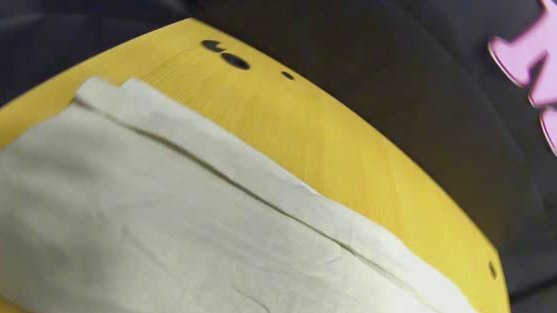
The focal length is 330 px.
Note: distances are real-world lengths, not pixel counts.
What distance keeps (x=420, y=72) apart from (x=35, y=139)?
0.61 meters

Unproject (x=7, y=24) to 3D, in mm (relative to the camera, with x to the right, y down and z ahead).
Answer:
(-437, -315, 377)

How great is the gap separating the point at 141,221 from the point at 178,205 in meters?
0.04

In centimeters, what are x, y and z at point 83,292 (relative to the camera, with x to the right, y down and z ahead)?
(-11.2, 8.9, 14.4)

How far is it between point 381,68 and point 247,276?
507mm

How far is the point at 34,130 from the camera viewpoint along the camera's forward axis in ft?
0.66

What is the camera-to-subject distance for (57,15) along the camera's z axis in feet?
1.45

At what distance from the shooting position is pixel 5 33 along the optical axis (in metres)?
0.38

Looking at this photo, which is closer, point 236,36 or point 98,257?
point 98,257

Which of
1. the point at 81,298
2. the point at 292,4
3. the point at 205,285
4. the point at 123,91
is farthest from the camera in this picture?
the point at 292,4

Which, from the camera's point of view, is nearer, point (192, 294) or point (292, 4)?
point (192, 294)

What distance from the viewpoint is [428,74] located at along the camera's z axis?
551 millimetres

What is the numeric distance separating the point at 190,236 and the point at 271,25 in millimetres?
489

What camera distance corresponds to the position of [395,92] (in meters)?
0.60

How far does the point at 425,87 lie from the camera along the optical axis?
572 millimetres

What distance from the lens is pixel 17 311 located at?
0.11 m

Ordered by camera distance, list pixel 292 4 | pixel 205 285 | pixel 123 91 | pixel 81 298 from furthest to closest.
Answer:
pixel 292 4 > pixel 123 91 > pixel 205 285 > pixel 81 298

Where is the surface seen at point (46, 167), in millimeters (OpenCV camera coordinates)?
(-164, 2, 185)

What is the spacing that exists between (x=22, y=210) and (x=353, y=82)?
1.926 feet

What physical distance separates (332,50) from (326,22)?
0.207ft

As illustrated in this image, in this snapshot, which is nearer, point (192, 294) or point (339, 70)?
point (192, 294)

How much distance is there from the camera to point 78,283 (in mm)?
147

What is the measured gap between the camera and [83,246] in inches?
6.50
